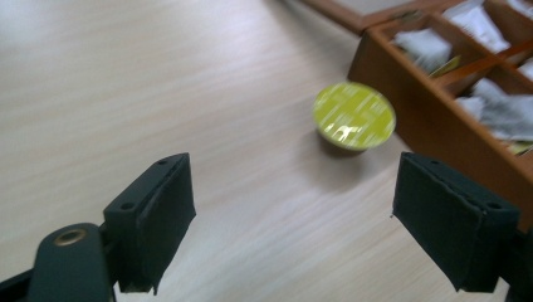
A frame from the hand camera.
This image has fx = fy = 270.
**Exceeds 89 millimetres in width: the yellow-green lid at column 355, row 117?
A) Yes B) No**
B) No

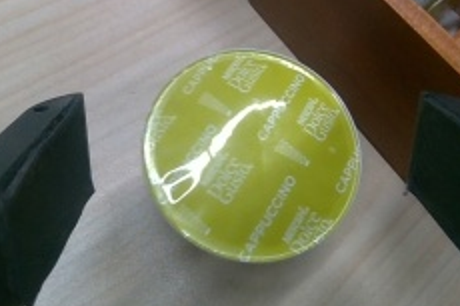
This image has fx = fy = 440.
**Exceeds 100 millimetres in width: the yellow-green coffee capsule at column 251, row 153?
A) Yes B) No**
B) No

